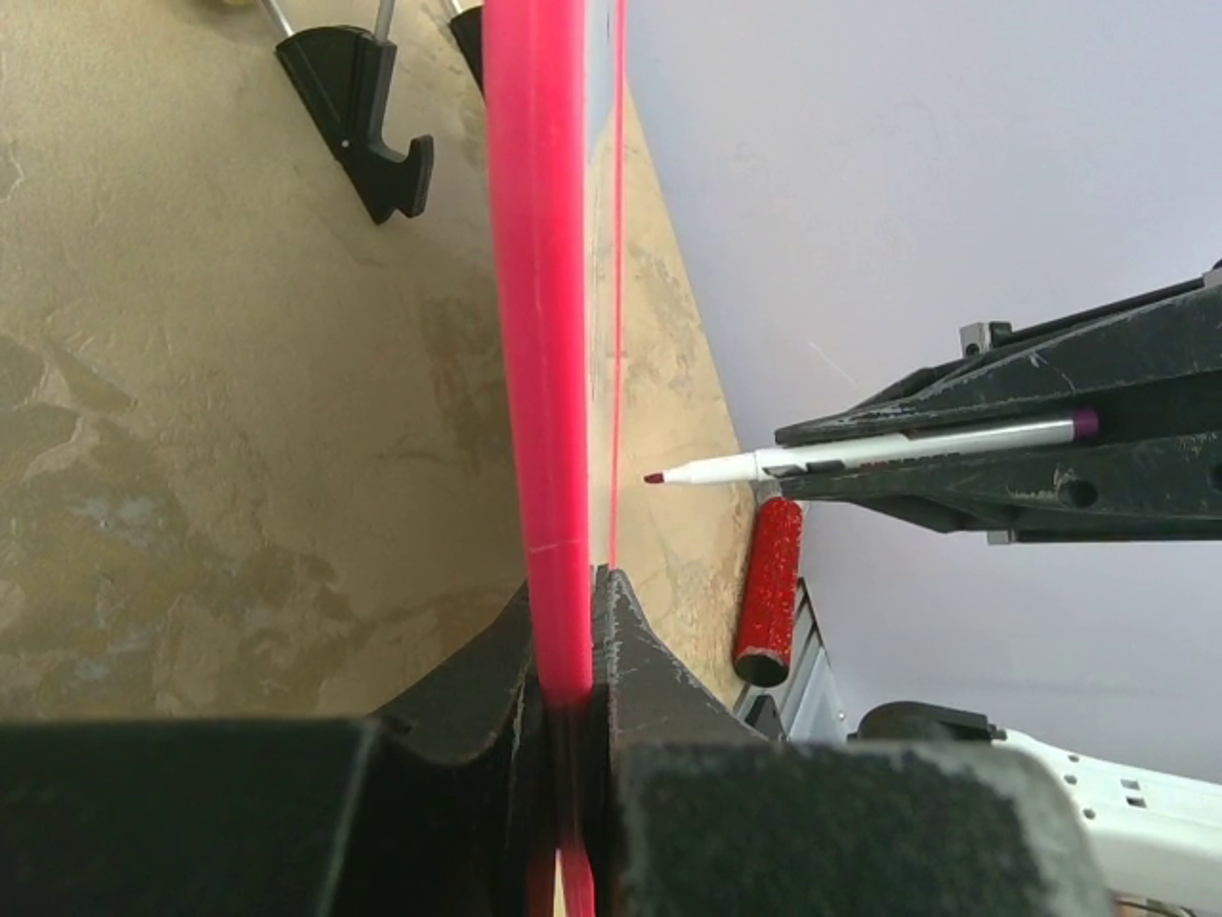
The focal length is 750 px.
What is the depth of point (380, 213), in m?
0.299
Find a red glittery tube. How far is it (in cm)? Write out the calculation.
Location: (770, 597)
Edges: (745, 588), (796, 596)
Size in pixels = sqrt((796 - 745)**2 + (596 - 588)**2) = 52 px
True size ~ 4.0 cm
Distance from the camera = focal length * true size / size in pixels = 750 * 4.0 / 52 = 57.7 cm
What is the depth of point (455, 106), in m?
0.379
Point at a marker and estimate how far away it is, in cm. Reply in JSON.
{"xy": [1075, 425], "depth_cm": 21.2}
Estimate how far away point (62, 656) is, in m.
0.168
